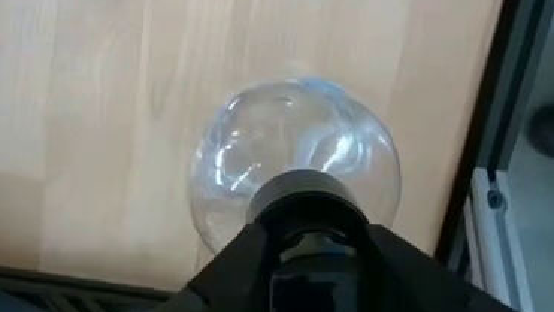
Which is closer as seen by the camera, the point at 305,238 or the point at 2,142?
the point at 305,238

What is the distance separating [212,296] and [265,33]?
8.34 inches

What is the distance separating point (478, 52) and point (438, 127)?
0.153 feet

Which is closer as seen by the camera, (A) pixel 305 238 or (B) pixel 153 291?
(A) pixel 305 238

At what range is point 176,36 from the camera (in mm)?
259

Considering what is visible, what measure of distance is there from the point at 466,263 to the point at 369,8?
16.1 centimetres

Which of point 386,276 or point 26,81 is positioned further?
point 26,81

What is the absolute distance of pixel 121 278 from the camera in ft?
0.95

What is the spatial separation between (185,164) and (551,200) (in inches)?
35.53

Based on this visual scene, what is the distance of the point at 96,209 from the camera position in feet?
0.91

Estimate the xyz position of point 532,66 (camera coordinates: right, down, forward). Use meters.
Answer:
(0.140, -0.049, 0.273)

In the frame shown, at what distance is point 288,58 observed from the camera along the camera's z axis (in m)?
0.27

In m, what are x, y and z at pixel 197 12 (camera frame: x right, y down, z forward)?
(-0.043, -0.076, 0.257)

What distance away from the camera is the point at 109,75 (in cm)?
26.0

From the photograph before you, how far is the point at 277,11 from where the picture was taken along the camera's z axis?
0.856 feet

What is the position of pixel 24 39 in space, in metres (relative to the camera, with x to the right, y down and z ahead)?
(-0.135, -0.062, 0.251)

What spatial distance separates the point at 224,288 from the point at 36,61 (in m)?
0.23

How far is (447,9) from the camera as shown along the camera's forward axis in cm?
27.0

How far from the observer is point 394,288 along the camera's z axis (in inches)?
2.88

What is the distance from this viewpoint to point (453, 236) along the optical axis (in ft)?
0.98

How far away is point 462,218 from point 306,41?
5.50 inches
